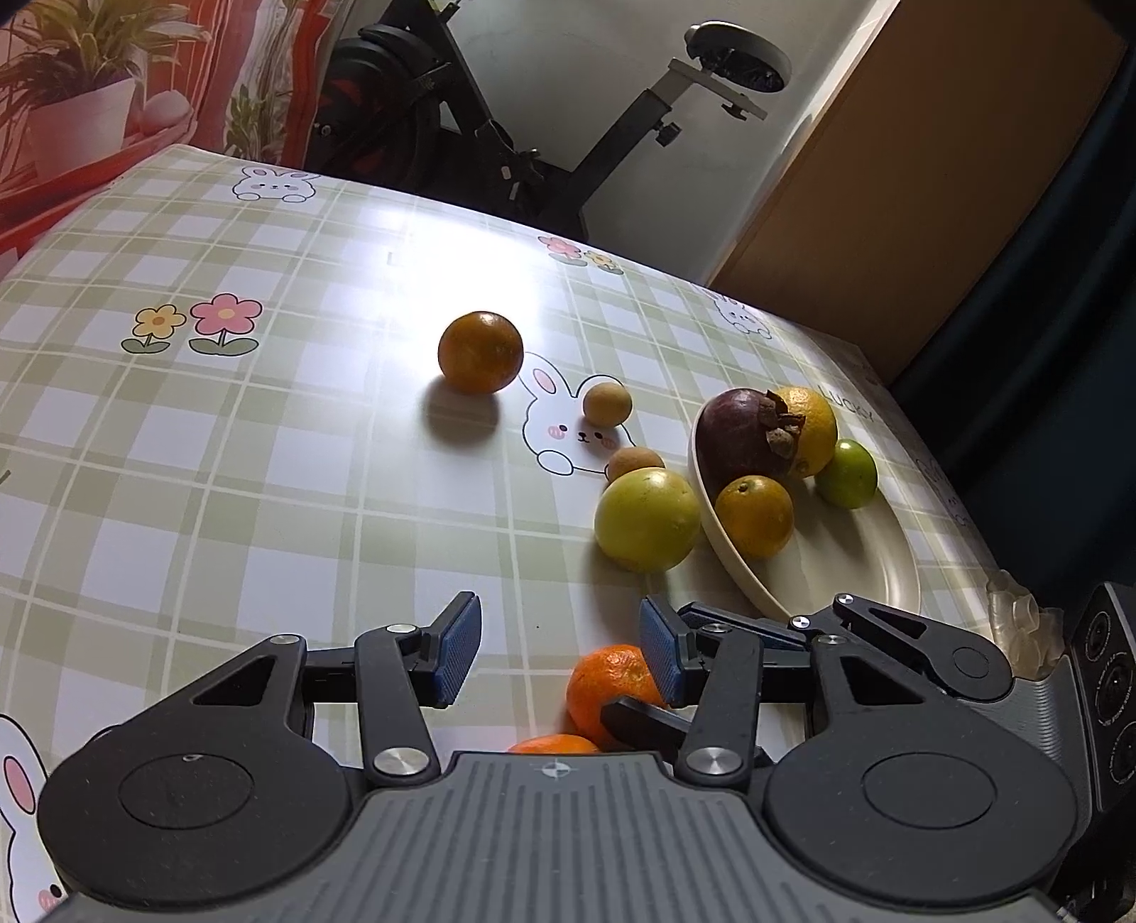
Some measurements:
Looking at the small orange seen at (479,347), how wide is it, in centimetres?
Around 4.2 centimetres.

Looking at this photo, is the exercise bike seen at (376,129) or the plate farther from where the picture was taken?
The exercise bike.

